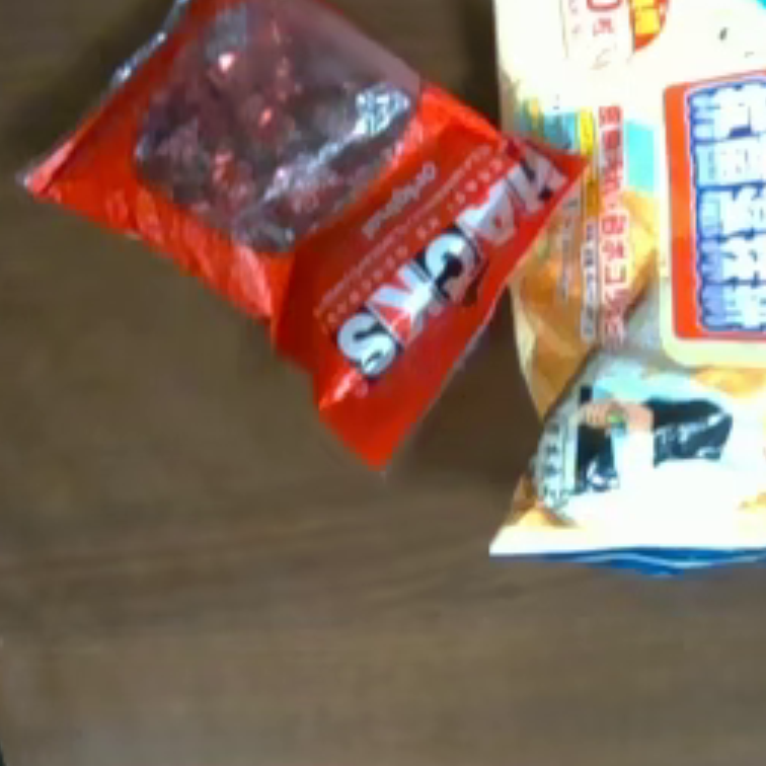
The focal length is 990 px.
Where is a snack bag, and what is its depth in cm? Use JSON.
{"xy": [345, 202], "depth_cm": 31.1}
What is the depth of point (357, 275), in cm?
30.4
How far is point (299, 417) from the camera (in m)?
0.337
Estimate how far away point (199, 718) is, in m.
0.337
